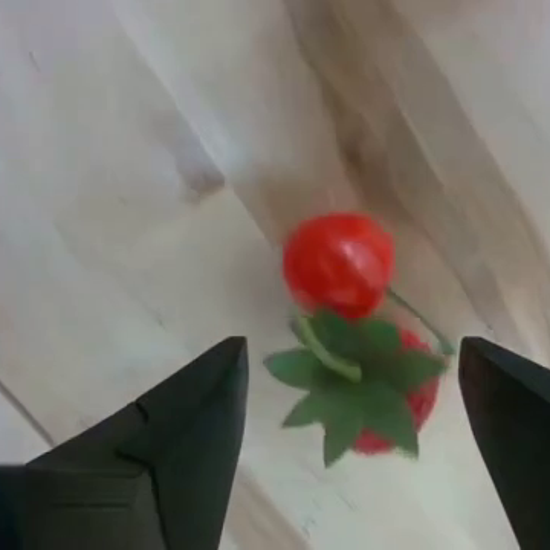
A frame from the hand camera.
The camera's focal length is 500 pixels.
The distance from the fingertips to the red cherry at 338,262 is 2.2 cm.
